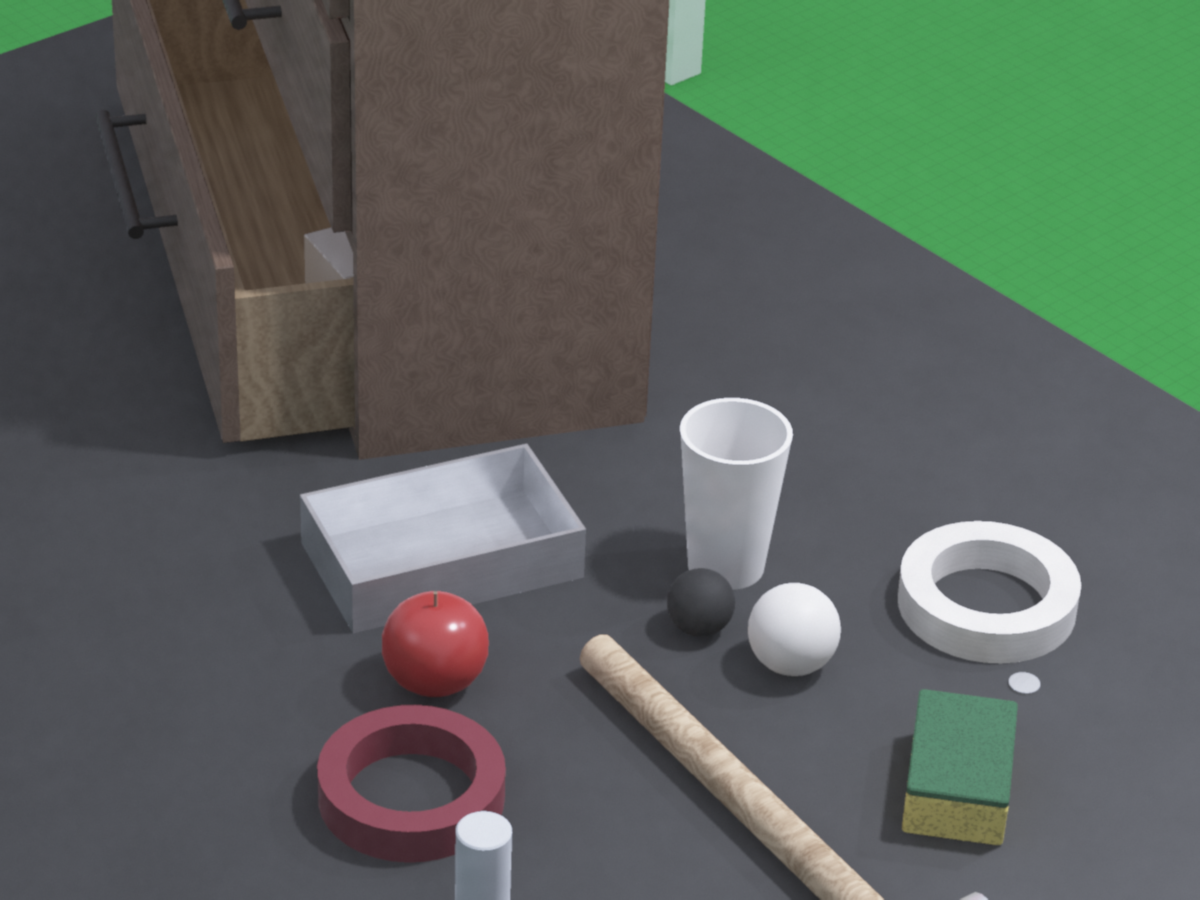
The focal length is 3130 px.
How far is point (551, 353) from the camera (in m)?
2.09
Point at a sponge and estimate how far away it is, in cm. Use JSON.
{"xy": [960, 767], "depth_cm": 181.6}
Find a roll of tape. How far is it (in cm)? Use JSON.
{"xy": [401, 738], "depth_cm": 185.3}
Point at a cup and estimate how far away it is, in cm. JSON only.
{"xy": [732, 485], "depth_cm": 193.8}
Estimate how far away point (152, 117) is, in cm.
223.8
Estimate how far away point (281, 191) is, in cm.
233.6
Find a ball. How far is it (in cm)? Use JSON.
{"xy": [701, 602], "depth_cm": 193.2}
